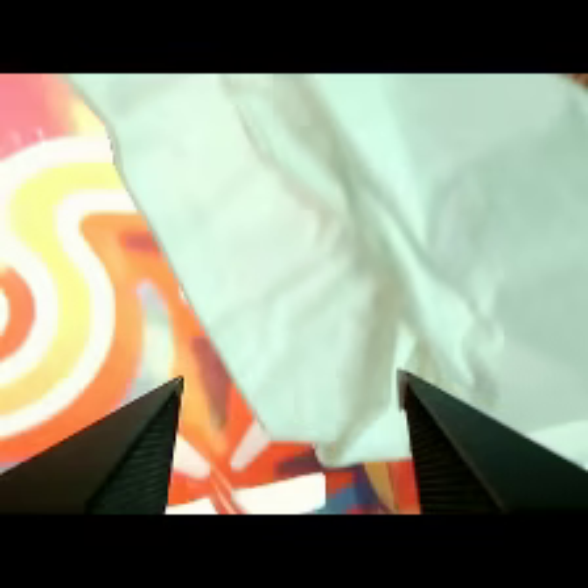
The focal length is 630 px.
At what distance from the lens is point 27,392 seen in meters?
0.310

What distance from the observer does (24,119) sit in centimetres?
29.1

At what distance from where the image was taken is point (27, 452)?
0.313 m

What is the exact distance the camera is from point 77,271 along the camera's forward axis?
0.310 meters

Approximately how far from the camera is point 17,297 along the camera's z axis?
302 millimetres

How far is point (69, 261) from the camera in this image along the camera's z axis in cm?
30.8
